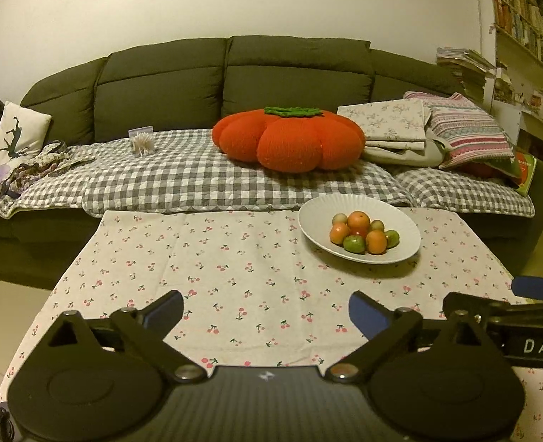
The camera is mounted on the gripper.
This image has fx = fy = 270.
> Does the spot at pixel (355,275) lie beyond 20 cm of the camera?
Yes
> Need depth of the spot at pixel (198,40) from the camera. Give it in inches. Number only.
36.1
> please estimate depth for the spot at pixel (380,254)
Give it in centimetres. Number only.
38.4
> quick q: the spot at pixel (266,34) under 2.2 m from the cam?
Yes
